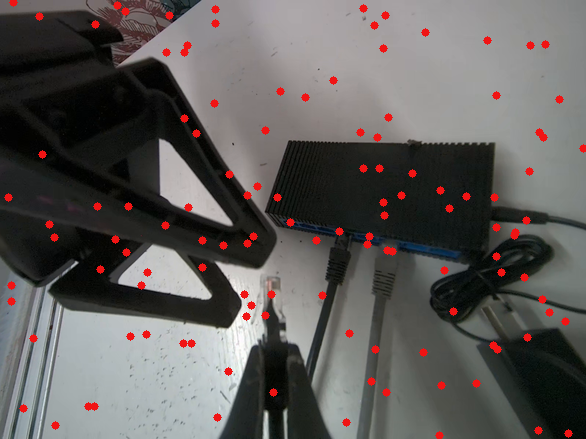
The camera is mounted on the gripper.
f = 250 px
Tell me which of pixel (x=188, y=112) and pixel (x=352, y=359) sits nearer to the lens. pixel (x=188, y=112)
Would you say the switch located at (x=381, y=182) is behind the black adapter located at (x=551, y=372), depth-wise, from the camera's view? yes
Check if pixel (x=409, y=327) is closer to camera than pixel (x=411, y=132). yes
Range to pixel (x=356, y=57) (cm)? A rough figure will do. 26 cm
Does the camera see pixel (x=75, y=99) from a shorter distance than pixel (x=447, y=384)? yes
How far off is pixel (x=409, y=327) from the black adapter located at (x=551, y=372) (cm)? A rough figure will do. 6 cm
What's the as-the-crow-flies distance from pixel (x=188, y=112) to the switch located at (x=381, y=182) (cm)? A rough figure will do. 13 cm
